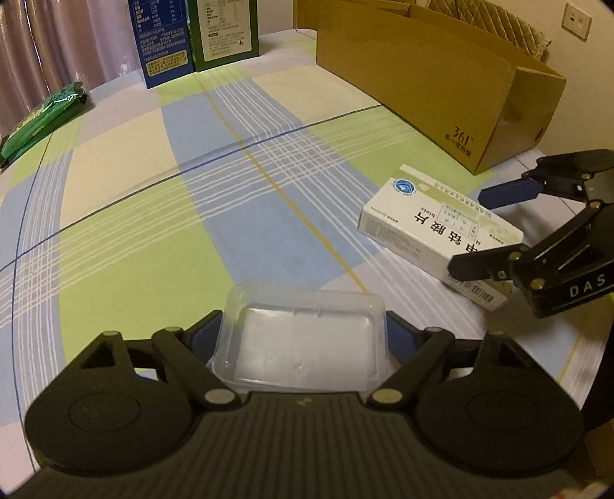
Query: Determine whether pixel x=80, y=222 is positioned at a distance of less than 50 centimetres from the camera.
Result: Yes.
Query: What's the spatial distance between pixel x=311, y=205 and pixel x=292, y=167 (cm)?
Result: 5.2 centimetres.
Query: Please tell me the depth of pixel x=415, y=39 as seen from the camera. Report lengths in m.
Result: 0.232 metres.
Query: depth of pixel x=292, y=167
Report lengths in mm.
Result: 260 millimetres.
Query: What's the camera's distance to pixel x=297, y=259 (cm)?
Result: 20.2 centimetres.
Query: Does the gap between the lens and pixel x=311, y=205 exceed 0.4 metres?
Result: No.
